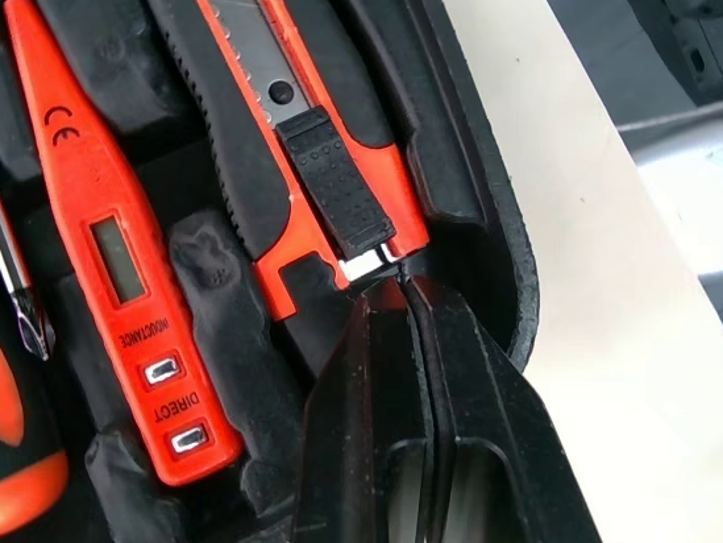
From the camera, how far is the spot at pixel (253,220), in cm? Reply in plain English.
Maybe 10.2cm.
From this vantage point, how far off is the spot at pixel (50,377), in cm? Reply in plain English.
10.6cm from the camera.
depth of the spot at pixel (677,121)
I need it in cm. Reply in plain English.
The spot at pixel (677,121) sits about 30.3cm away.
